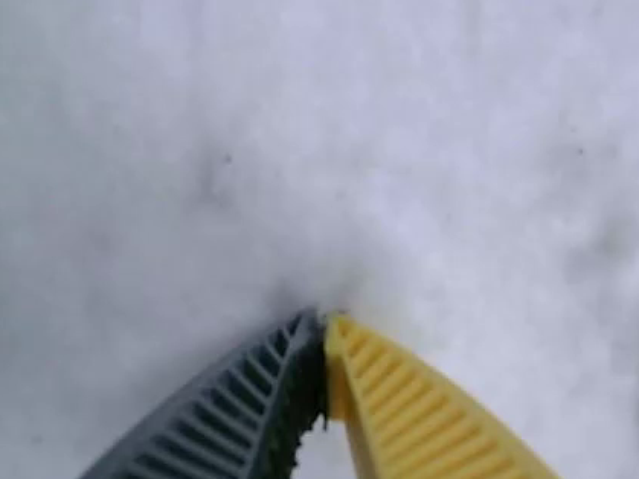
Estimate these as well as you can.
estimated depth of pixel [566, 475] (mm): 127
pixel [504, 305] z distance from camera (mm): 120
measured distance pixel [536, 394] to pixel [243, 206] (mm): 62
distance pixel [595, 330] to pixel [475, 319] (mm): 21
